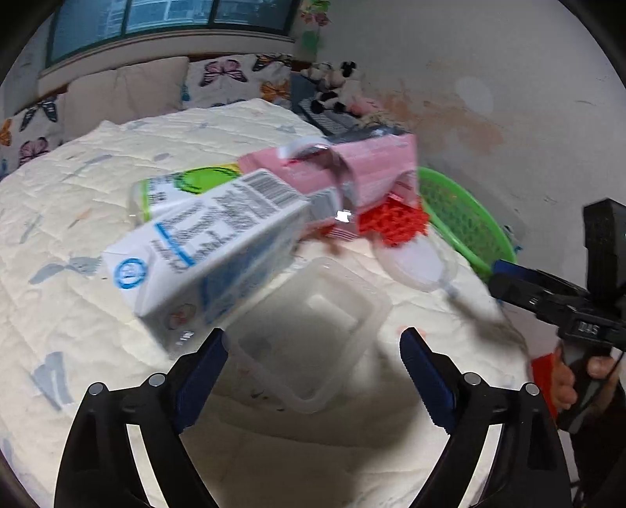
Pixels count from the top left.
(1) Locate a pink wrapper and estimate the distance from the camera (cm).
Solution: [355, 170], 14.2 cm
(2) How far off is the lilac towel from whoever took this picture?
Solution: Not found.
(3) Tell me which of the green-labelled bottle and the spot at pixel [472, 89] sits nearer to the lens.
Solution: The green-labelled bottle.
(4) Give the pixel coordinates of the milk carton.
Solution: [203, 250]
